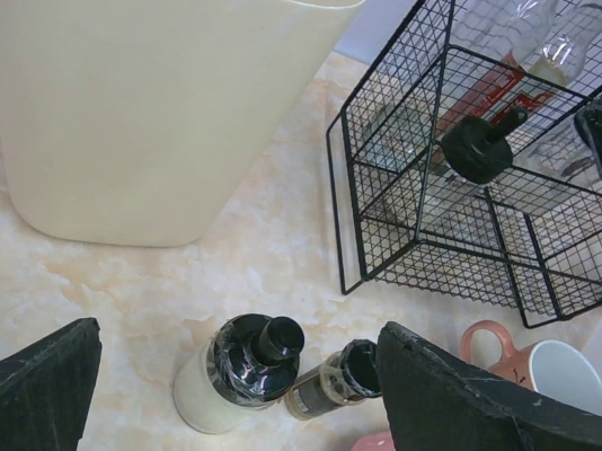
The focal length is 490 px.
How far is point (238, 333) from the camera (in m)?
0.304
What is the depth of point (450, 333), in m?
0.520
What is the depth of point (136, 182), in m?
0.337
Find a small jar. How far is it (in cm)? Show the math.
Pixel: (336, 386)
Endpoints: (325, 359), (341, 406)
Span in pixels = sqrt((341 - 325)^2 + (406 - 359)^2) = 50 px
True span ≈ 3.7 cm
Distance = focal length * true span / span in pixels = 490 * 3.7 / 50 = 36.3 cm
